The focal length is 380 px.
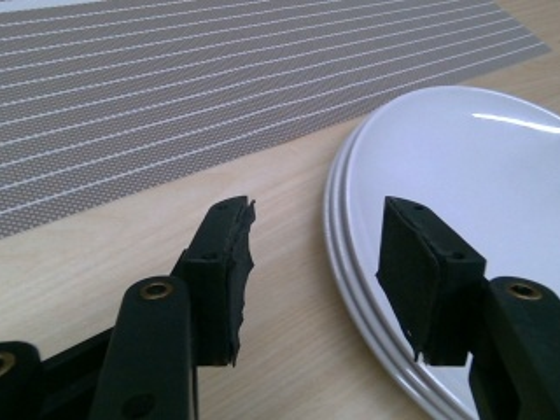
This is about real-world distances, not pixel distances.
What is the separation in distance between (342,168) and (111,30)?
17.2 centimetres

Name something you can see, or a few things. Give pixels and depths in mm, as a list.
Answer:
- plate (510, 193): 232 mm

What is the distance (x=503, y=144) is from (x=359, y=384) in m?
0.182

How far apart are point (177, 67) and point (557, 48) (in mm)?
351

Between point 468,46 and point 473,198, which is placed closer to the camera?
point 473,198

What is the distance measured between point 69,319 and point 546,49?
428 millimetres

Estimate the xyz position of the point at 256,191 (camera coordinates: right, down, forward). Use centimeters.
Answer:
(-1.2, -1.0, 19.9)

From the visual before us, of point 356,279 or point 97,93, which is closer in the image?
point 356,279

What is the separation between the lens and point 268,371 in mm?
155

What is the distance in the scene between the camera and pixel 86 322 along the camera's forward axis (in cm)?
15.1

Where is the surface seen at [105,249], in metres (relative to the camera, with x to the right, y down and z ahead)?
(-0.077, 0.017, 0.168)

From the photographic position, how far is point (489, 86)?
11.54 inches

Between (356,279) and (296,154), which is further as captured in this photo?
(296,154)

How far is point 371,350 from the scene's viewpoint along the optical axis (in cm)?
15.7

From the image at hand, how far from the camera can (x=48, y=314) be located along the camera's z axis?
150 millimetres

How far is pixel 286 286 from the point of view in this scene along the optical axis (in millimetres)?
176

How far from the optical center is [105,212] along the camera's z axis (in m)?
0.176

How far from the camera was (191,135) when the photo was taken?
209 millimetres
